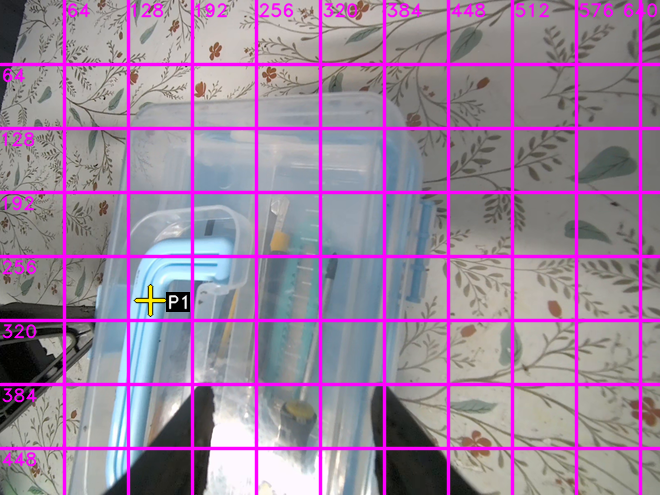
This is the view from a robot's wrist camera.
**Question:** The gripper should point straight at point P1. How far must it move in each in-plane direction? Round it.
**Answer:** left: 6 cm, up: 1 cm

